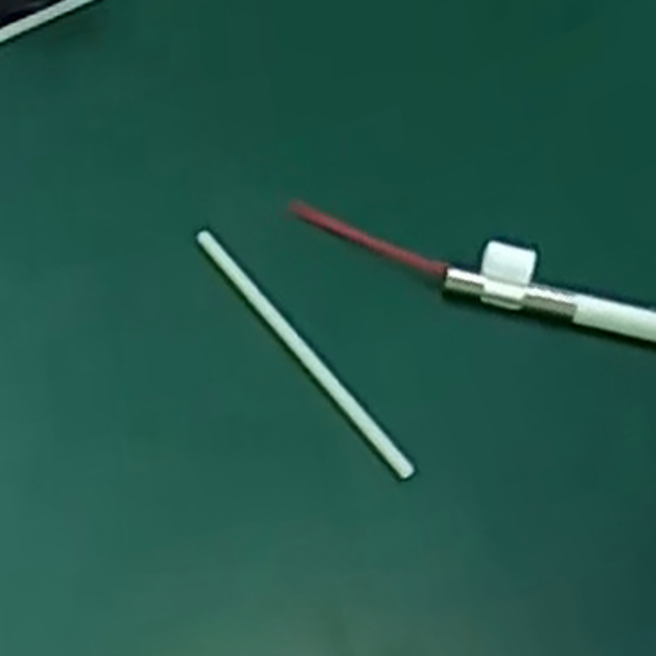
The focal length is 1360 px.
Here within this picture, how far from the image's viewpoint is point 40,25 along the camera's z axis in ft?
0.935

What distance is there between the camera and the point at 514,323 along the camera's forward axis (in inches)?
9.95

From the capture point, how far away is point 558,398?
26.0 cm

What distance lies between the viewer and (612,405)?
25.9cm

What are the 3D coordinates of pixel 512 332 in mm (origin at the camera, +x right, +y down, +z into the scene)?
(33, 1, 254)

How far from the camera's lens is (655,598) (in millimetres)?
273

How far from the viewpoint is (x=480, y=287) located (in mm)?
249

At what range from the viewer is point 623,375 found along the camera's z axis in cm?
25.5

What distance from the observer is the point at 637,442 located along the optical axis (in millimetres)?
262

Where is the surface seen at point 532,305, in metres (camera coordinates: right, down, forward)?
(0.036, -0.004, 0.250)

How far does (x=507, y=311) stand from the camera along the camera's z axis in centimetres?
25.2
